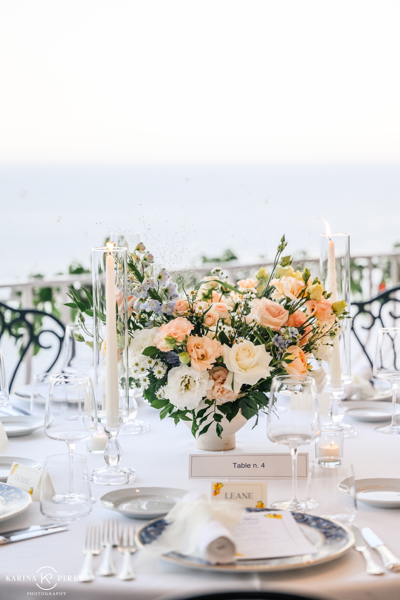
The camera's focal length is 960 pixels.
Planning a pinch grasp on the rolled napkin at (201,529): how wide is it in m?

Approx. 0.09 m

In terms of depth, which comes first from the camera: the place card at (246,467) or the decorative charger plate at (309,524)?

The decorative charger plate

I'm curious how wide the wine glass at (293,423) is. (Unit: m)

Approx. 0.08 m

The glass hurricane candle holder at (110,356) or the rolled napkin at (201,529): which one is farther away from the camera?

The glass hurricane candle holder

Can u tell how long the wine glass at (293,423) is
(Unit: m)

Approx. 0.21 m

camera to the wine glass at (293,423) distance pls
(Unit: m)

Approx. 1.45 m

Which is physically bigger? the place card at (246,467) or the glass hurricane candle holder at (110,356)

The glass hurricane candle holder

